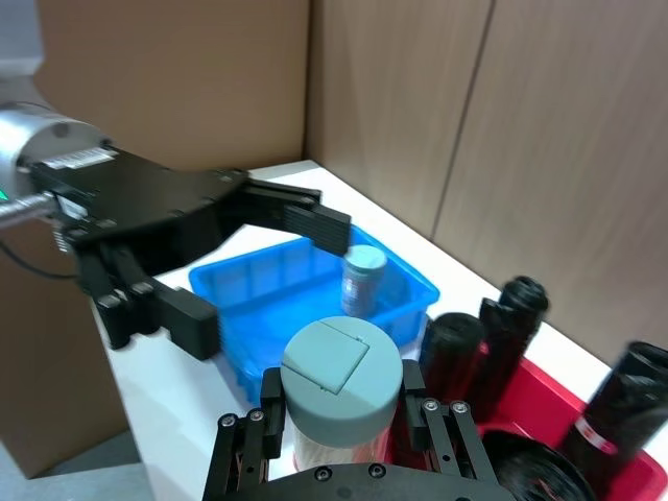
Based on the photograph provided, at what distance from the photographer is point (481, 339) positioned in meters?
0.286

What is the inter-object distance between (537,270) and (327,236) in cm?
43.7

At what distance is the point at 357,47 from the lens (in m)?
0.709

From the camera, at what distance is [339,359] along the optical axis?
0.149 m

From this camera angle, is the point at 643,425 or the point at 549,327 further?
the point at 549,327

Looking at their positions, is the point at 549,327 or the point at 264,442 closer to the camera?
the point at 264,442

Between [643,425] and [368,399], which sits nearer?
[368,399]

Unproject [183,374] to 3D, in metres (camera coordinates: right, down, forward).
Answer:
(-0.157, 0.130, 0.431)

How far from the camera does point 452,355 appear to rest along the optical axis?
0.924 ft

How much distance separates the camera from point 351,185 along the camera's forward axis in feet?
2.740

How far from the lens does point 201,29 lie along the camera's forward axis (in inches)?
26.82

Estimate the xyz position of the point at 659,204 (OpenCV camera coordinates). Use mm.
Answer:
(332, -48, 414)

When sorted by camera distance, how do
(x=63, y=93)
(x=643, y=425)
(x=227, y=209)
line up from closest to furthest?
(x=227, y=209) < (x=643, y=425) < (x=63, y=93)

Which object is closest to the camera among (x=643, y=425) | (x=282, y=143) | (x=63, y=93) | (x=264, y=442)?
(x=264, y=442)

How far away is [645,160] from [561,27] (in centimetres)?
17.0

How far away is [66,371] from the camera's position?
2.706 ft

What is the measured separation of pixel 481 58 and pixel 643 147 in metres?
0.222

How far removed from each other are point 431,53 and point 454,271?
0.323 m

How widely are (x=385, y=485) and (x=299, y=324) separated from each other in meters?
0.401

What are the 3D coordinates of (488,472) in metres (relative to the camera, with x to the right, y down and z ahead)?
(0.046, 0.065, 0.119)

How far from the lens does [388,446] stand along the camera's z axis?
0.372 metres

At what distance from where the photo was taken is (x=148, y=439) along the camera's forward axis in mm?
371

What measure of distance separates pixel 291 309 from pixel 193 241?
0.358 metres
